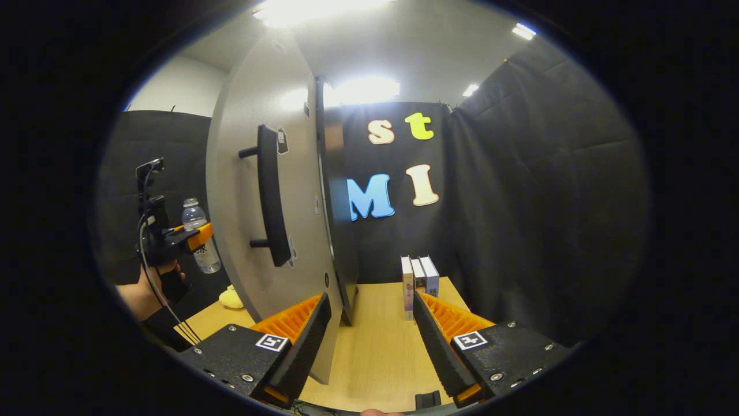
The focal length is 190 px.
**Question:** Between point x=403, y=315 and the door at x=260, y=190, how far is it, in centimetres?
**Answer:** Best guess: 64.9 cm.

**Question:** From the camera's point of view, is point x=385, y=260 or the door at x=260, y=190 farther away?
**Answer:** Point x=385, y=260.

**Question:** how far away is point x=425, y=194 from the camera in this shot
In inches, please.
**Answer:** I'd say 42.5 in.

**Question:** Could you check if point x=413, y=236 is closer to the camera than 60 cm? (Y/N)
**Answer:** N

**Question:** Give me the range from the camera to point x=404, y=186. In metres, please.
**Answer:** 1.107 m from the camera.

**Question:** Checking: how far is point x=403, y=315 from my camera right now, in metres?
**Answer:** Depth: 0.562 m.

